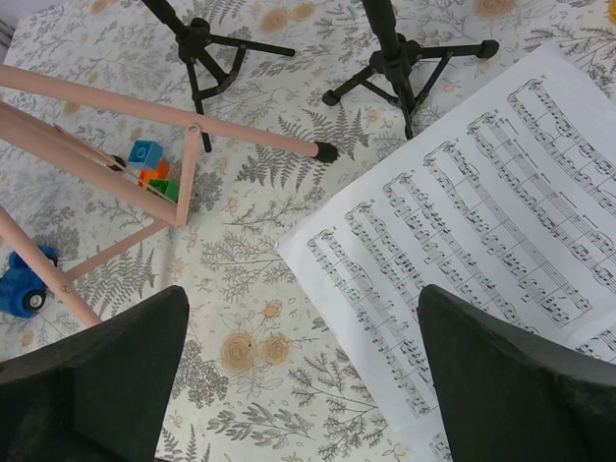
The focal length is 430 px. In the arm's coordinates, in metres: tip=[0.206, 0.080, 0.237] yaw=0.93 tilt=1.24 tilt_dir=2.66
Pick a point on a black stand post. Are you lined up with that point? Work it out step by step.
Black stand post: pixel (403, 53)
Where the gripper would land if lowered vertically: (419, 346)
Error right in the image ≈ 0.021 m (measured in the arm's xy plane; from this camera angle, the point appears left of the landing spot)
Error up in the image ≈ 0.219 m
Image right, in the arm's axes = (cos(yaw), sin(yaw)) = (cos(0.93), sin(0.93)) = (0.598, 0.802)
Image up, in the arm's axes = (-sin(yaw), cos(yaw)) = (-0.802, 0.598)
Move = error right × image right + error up × image up = 0.021 × (0.598, 0.802) + 0.219 × (-0.802, 0.598) = (-0.163, 0.148) m
Target = tip + move = (0.206, 0.080) + (-0.163, 0.148) = (0.043, 0.228) m
Length of the move = √((-0.163)² + 0.148²) = 0.220 m
Lined up (within 0.02 m)? 0.220 ≥ 0.02, so no
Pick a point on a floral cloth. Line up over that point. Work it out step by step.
Floral cloth: pixel (273, 410)
Where the gripper would land if lowered vertically: (419, 346)
Error right in the image ≈ -0.136 m
Error up in the image ≈ -0.052 m
Image right, in the arm's axes = (cos(yaw), sin(yaw)) = (cos(0.93), sin(0.93)) = (0.598, 0.802)
Image up, in the arm's axes = (-sin(yaw), cos(yaw)) = (-0.802, 0.598)
Move = error right × image right + error up × image up = -0.136 × (0.598, 0.802) + (-0.052) × (-0.802, 0.598) = (-0.040, -0.140) m
Target = tip + move = (0.206, 0.080) + (-0.040, -0.140) = (0.166, -0.060) m
Length of the move = √((-0.040)² + (-0.140)²) = 0.146 m
Lined up already (within 0.02 m)? 0.146 ≥ 0.02, so no
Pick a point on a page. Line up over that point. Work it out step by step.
Page: pixel (525, 210)
Where the gripper would land if lowered vertically: (419, 346)
Error right in the image ≈ 0.095 m
Error up in the image ≈ 0.106 m
Image right, in the arm's axes = (cos(yaw), sin(yaw)) = (cos(0.93), sin(0.93)) = (0.598, 0.802)
Image up, in the arm's axes = (-sin(yaw), cos(yaw)) = (-0.802, 0.598)
Move = error right × image right + error up × image up = 0.095 × (0.598, 0.802) + 0.106 × (-0.802, 0.598) = (-0.028, 0.140) m
Target = tip + move = (0.206, 0.080) + (-0.028, 0.140) = (0.178, 0.220) m
Length of the move = √((-0.028)² + 0.140²) = 0.143 m
Lined up already (within 0.02 m)? 0.143 ≥ 0.02, so no
